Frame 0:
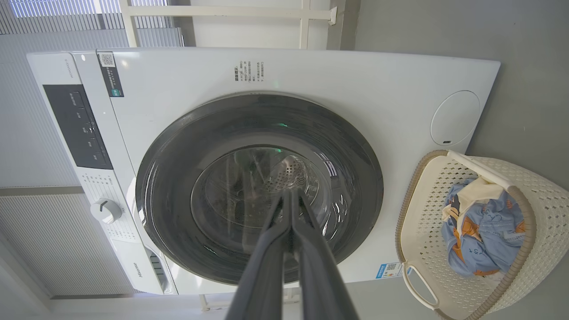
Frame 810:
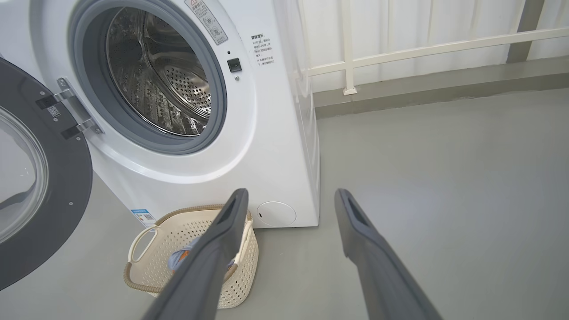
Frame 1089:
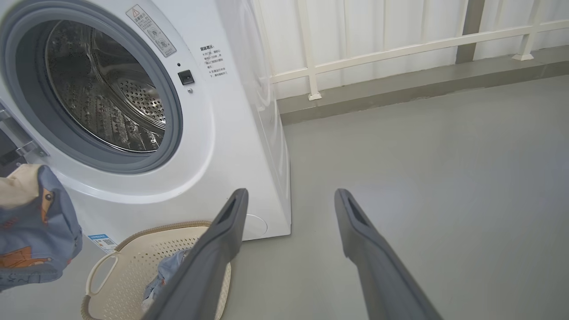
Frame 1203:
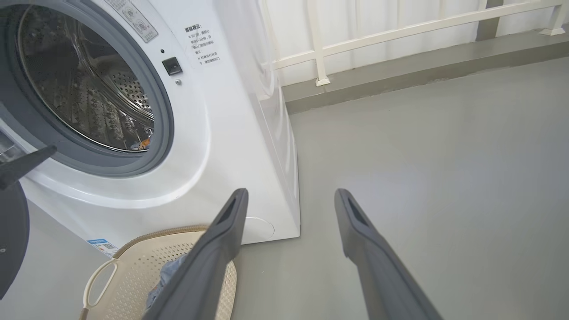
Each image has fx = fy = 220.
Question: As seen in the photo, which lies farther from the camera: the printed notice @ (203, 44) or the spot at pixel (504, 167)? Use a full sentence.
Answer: Comparing the printed notice @ (203, 44) with the spot at pixel (504, 167), the object at greater depth is the spot at pixel (504, 167).

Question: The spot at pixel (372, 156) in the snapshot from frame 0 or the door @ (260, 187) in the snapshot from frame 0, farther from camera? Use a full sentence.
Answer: Ranking the spot at pixel (372, 156) in the snapshot from frame 0 and the door @ (260, 187) in the snapshot from frame 0 by depth, the farther comes out as the door @ (260, 187) in the snapshot from frame 0.

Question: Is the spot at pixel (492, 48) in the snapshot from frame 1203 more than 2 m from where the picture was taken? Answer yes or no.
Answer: no

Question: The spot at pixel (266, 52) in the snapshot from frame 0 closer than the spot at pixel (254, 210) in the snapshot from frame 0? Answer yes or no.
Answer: yes

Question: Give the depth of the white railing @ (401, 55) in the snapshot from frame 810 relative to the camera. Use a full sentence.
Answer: The white railing @ (401, 55) in the snapshot from frame 810 is at a depth of 1.048 m.

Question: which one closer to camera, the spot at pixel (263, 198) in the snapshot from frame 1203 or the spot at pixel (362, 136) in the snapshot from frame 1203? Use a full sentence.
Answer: Looking at the spot at pixel (263, 198) in the snapshot from frame 1203 and the spot at pixel (362, 136) in the snapshot from frame 1203, what sits nearer the lens is the spot at pixel (263, 198) in the snapshot from frame 1203.

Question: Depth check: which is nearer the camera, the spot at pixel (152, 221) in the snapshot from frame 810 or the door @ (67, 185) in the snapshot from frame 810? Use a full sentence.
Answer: From the camera's viewpoint, the closer of the spot at pixel (152, 221) in the snapshot from frame 810 and the door @ (67, 185) in the snapshot from frame 810 is the door @ (67, 185) in the snapshot from frame 810.

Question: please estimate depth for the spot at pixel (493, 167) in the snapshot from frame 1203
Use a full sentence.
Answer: The depth of the spot at pixel (493, 167) in the snapshot from frame 1203 is 0.564 m.

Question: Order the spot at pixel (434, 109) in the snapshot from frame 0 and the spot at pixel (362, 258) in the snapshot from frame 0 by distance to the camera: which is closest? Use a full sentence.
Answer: When the spot at pixel (434, 109) in the snapshot from frame 0 and the spot at pixel (362, 258) in the snapshot from frame 0 are compared by distance to the camera, the closer is the spot at pixel (434, 109) in the snapshot from frame 0.

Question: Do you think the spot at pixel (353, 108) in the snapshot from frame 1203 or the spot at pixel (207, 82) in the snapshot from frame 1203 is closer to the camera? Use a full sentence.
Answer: Between the spot at pixel (353, 108) in the snapshot from frame 1203 and the spot at pixel (207, 82) in the snapshot from frame 1203, the one closer to the camera is the spot at pixel (207, 82) in the snapshot from frame 1203.

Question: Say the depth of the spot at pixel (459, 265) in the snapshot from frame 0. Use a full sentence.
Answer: Seen from the camera, the spot at pixel (459, 265) in the snapshot from frame 0 lies at a depth of 0.412 m.

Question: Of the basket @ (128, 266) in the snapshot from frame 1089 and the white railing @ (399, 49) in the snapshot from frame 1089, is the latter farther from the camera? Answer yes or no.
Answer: yes

